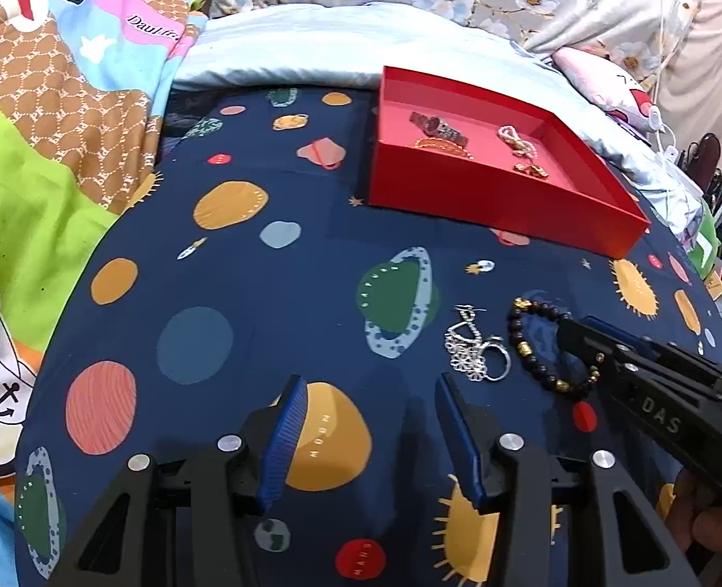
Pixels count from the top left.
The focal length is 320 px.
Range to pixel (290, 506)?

105 mm

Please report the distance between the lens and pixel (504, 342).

165 mm

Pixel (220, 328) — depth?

148 mm

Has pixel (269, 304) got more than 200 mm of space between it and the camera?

No

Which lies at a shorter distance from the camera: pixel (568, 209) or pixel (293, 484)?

Pixel (293, 484)

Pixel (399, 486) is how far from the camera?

115 mm

